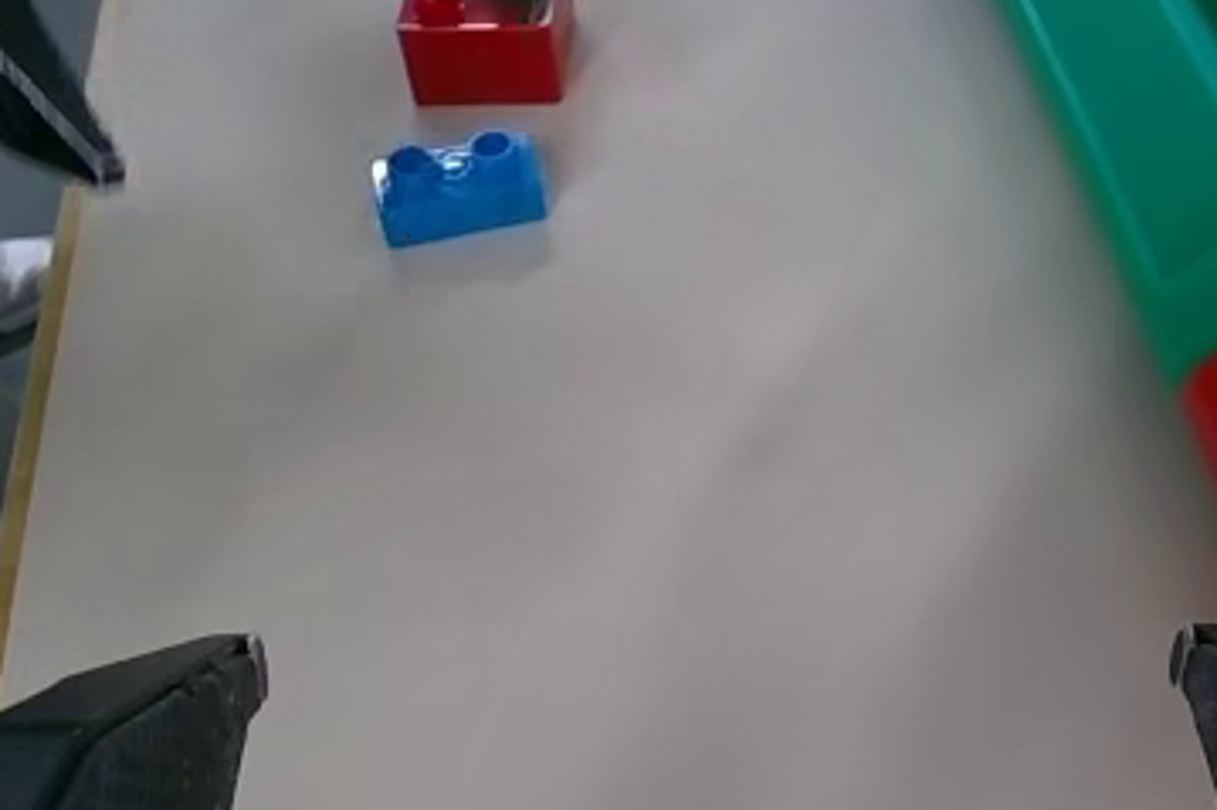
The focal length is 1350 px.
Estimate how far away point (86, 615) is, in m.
0.218
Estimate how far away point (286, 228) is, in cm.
26.3
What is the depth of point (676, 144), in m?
0.272
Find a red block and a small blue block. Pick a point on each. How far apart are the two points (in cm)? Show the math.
Red block: at (466, 55), depth ≈ 26.9 cm
Small blue block: at (435, 194), depth ≈ 25.2 cm
Gap across the image ≈ 3.3 cm
Depth gap = 26.9 − 25.2 = 1.7 cm
Total distance = √(gap across the image² + depth gap²) = √(3.3² + 1.7²) = 3.7 cm
